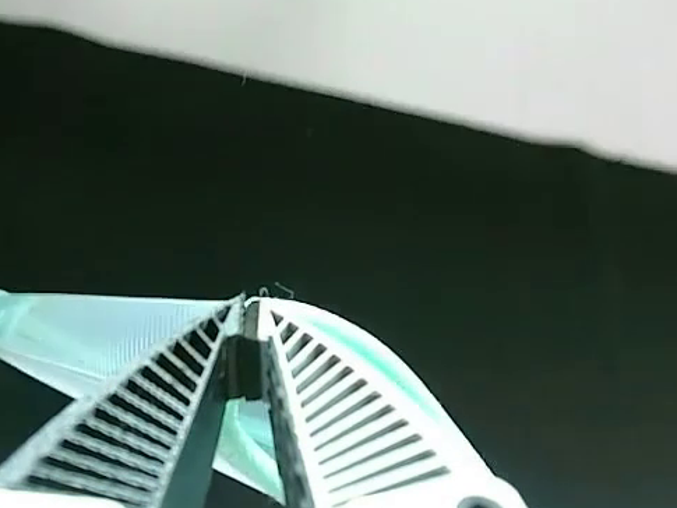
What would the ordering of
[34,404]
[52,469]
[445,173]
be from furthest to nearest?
[445,173]
[34,404]
[52,469]

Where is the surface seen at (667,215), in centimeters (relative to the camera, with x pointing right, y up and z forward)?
(24.6, 2.9, 49.6)

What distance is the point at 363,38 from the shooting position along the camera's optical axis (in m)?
0.455

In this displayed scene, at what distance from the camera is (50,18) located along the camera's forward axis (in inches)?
14.77

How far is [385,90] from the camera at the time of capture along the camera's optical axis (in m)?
0.467

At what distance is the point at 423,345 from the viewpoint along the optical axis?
39.8cm

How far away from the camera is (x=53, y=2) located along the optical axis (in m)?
0.377

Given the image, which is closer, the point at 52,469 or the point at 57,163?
the point at 52,469

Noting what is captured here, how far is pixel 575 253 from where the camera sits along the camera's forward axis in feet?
1.490

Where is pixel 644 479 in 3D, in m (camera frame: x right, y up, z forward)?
(0.187, -0.138, 0.415)

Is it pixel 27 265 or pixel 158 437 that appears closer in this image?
pixel 158 437

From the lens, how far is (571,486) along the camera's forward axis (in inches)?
15.79

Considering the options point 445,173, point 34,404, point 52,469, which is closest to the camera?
point 52,469

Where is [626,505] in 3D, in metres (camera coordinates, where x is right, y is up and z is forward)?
(0.173, -0.151, 0.407)

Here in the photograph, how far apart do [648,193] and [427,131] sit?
182 millimetres

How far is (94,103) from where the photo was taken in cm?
36.7

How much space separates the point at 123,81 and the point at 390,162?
0.589 ft

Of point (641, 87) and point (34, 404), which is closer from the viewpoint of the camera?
point (34, 404)

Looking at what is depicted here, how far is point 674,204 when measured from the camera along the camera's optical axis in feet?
1.649

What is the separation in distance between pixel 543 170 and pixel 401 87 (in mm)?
119

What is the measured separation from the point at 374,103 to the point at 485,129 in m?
0.085

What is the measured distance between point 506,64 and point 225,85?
22.2 cm

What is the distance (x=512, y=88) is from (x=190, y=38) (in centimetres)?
24.7
